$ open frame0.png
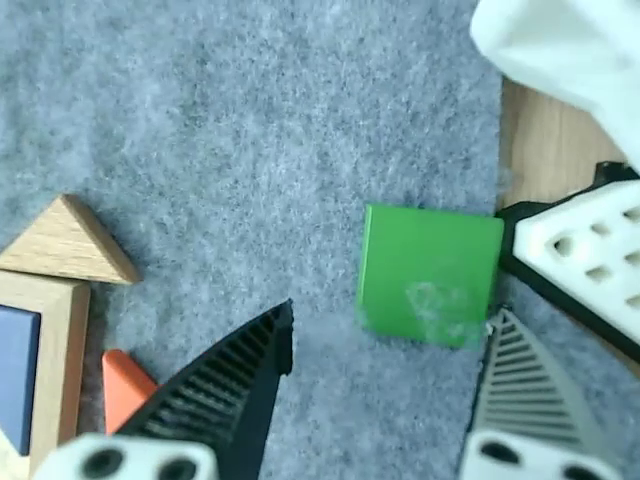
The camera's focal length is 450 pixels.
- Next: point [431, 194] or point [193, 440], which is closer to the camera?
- point [193, 440]
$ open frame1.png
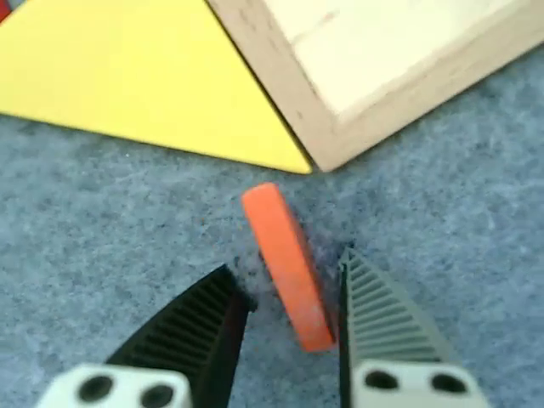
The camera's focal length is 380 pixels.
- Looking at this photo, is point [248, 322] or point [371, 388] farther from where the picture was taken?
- point [248, 322]
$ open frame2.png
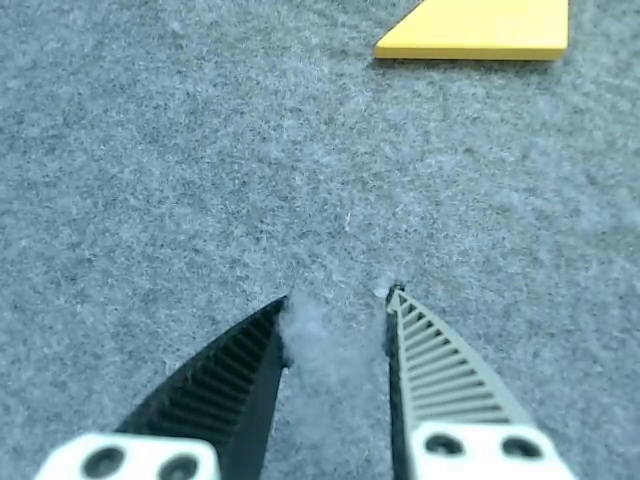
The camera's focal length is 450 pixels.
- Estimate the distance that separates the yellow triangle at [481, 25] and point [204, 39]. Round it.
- 11 centimeters
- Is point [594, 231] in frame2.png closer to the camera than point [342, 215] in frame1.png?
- nope
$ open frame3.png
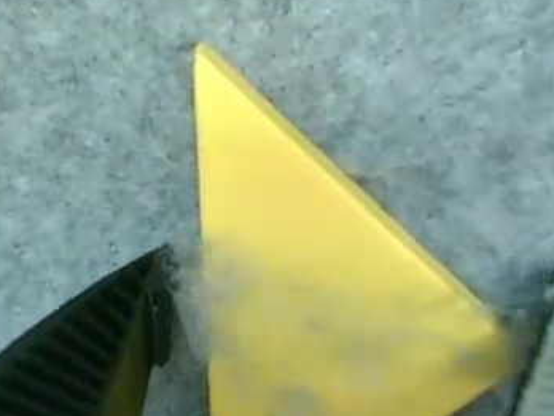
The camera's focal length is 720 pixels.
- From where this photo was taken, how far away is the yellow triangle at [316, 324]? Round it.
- 11 centimeters
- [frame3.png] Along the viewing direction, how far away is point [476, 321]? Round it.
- 11 centimeters
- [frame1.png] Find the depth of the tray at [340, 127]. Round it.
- 10 centimeters
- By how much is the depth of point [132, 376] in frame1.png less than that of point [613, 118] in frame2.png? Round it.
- 9 centimeters
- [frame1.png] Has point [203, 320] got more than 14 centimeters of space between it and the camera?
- nope
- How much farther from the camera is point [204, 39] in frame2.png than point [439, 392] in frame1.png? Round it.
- 11 centimeters
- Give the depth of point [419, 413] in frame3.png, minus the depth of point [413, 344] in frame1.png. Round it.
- 3 centimeters
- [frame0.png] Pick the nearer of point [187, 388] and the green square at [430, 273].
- point [187, 388]
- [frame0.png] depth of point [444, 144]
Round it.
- 12 centimeters
